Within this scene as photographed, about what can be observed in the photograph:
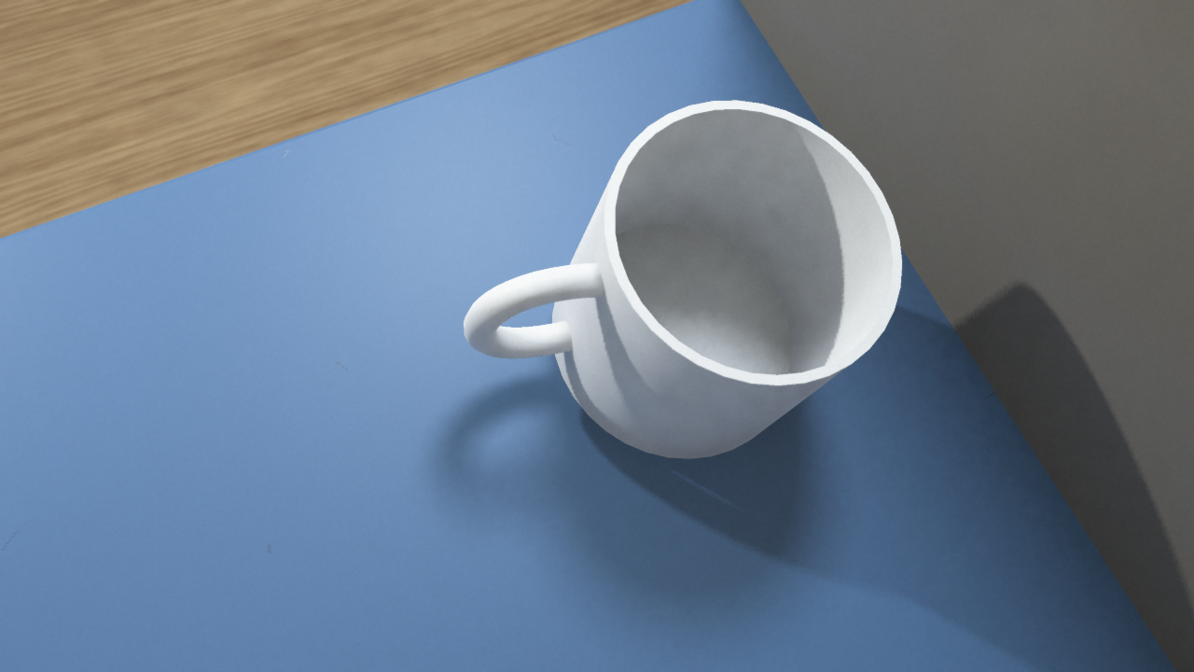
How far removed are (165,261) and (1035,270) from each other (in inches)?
11.34

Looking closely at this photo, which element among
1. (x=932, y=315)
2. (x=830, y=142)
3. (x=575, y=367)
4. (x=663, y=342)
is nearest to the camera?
(x=663, y=342)

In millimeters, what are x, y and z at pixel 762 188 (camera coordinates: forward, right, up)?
(357, 55, 49)

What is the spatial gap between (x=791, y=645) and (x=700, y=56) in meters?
0.227

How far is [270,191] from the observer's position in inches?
14.36

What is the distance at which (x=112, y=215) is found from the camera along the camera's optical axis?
35.0 centimetres

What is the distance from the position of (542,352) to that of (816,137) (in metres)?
0.108

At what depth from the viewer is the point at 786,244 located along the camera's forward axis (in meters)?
0.370

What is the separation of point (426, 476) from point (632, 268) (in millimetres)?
104

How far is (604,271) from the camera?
0.979 ft

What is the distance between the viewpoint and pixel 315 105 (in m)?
1.172

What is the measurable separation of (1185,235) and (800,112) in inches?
6.38

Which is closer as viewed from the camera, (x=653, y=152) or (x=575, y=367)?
(x=653, y=152)

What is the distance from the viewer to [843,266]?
34.4 centimetres

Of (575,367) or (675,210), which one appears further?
(675,210)

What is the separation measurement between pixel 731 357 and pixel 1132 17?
16.1 cm

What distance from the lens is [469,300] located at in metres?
0.367

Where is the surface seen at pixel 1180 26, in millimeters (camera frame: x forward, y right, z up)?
(279, 153, 81)

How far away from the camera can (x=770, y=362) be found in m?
0.379

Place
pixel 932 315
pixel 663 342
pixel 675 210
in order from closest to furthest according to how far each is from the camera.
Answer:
pixel 663 342, pixel 675 210, pixel 932 315

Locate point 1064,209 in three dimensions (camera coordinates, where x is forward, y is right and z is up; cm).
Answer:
(33.7, 14.8, 4.0)

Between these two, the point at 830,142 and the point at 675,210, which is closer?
the point at 830,142

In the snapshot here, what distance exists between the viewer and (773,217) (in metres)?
0.366
